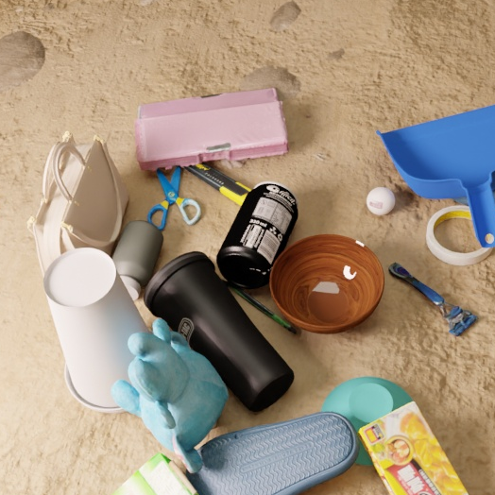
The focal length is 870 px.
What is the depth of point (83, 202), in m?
1.139
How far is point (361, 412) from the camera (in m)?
1.029
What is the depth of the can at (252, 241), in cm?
119.4
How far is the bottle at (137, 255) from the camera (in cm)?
120.7
